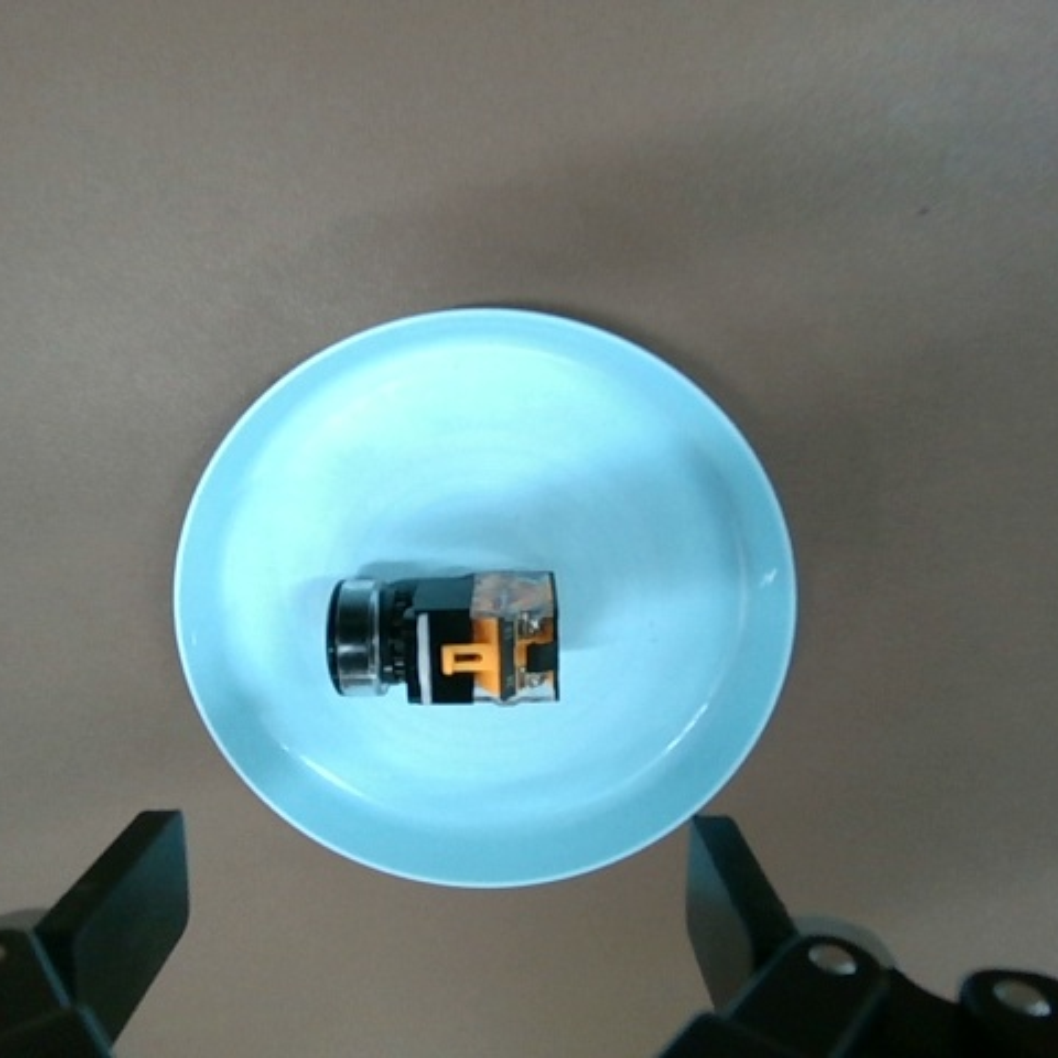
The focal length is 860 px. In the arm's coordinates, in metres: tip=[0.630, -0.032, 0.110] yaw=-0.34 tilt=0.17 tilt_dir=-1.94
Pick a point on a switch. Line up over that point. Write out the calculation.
Switch: at (450, 640)
Spot straight below the gripper: (454, 684)
Gap right in the picture ≈ -0.001 m
Gap up in the picture ≈ 0.014 m
Picture right, in the arm's axes = (cos(yaw), sin(yaw)) = (cos(-0.34), sin(-0.34)) = (0.943, -0.333)
Picture up, in the arm's axes = (-sin(yaw), cos(yaw)) = (0.333, 0.943)
Move = gap right × picture right + gap up × picture up = -0.001 × (0.943, -0.333) + 0.014 × (0.333, 0.943) = (0.004, 0.014) m
Goal = tip + move = (0.630, -0.032) + (0.004, 0.014) = (0.634, -0.018) m
Length of the move = √(0.004² + 0.014²) = 0.015 m
Lined up before moving (within 0.02 m)? 0.015 < 0.02, so yes
